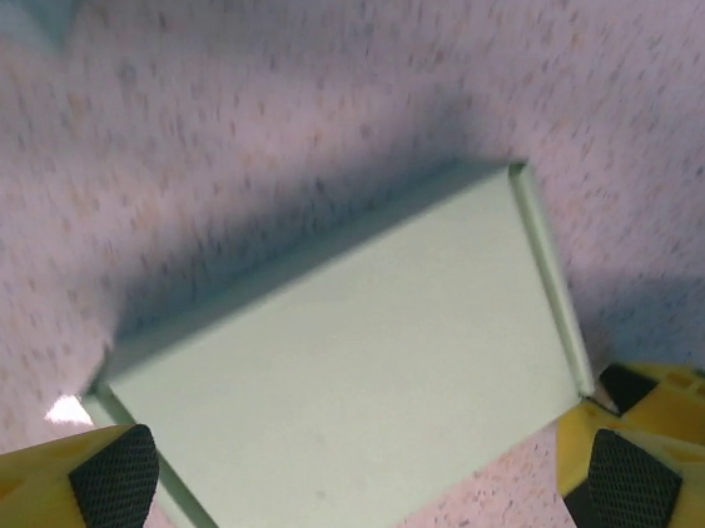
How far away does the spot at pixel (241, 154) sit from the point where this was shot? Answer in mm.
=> 173
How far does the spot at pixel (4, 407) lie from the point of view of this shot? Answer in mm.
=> 171
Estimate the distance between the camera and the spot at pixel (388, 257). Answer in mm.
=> 153
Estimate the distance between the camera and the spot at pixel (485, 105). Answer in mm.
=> 194
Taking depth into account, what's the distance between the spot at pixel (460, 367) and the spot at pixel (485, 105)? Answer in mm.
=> 104
